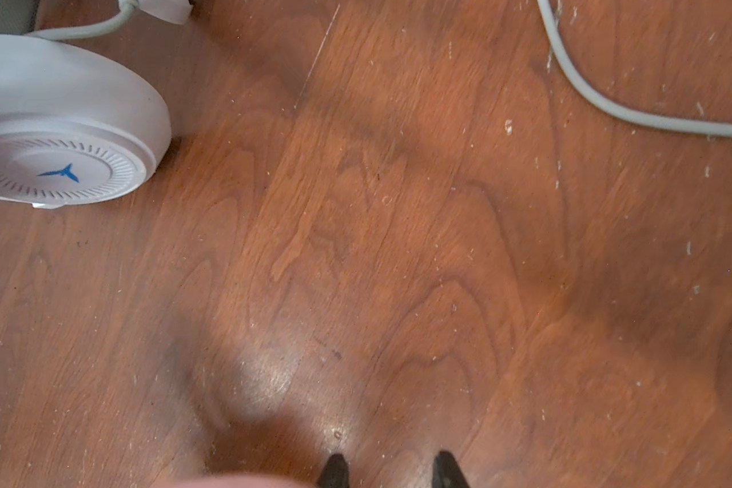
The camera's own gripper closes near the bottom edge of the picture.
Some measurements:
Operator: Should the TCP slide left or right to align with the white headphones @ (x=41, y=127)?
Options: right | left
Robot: left
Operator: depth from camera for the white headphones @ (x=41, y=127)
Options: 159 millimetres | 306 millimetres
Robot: 159 millimetres
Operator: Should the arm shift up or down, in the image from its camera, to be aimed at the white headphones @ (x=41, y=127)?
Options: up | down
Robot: up
